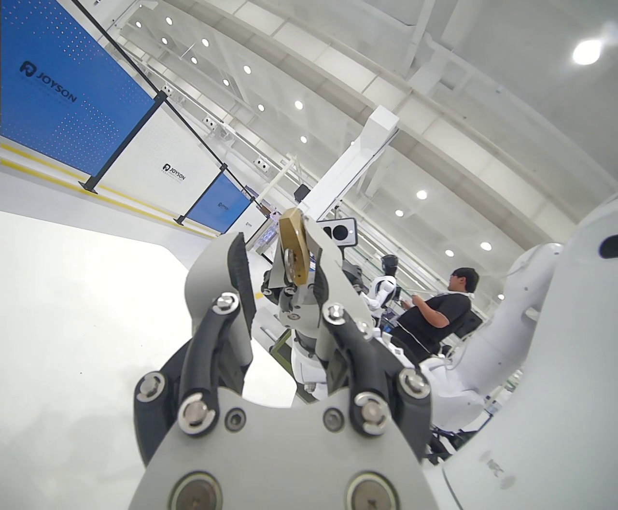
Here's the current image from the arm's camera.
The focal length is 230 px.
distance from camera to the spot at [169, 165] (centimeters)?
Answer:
264.9 centimeters
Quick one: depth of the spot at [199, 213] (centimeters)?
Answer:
373.0 centimeters
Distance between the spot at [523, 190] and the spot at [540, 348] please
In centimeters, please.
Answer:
429.2 centimeters
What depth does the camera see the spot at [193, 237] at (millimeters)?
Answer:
3458 millimeters
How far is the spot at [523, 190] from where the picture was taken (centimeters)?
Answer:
307.7 centimeters
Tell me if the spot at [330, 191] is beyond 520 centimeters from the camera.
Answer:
no
